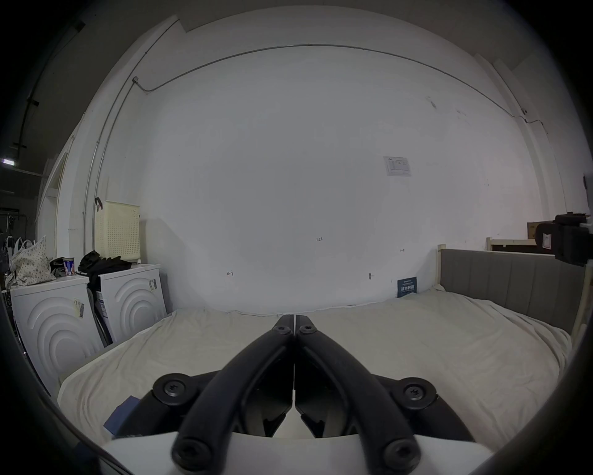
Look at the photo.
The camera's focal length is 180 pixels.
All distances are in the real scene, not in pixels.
Determine the distance from the point at (x=407, y=140) to the point at (x=417, y=206).
56.9 centimeters
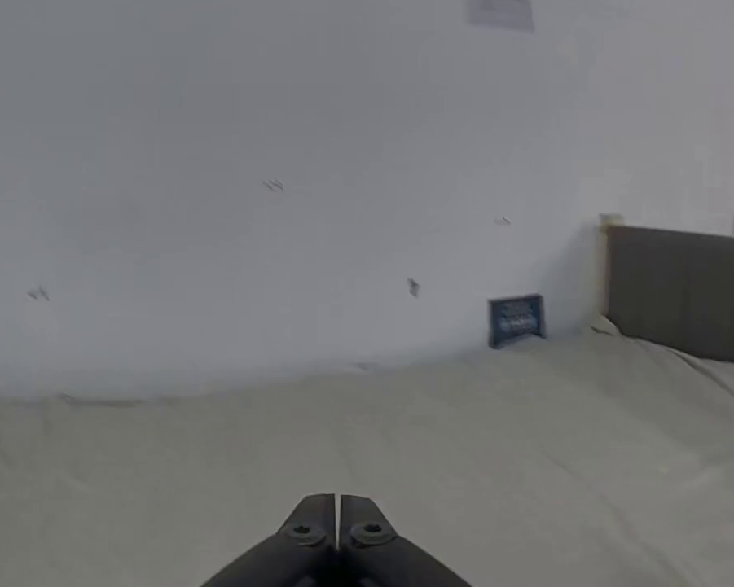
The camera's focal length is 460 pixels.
Determine the distance from the point at (x=645, y=292) to the point at (x=444, y=103).
71.9 centimeters
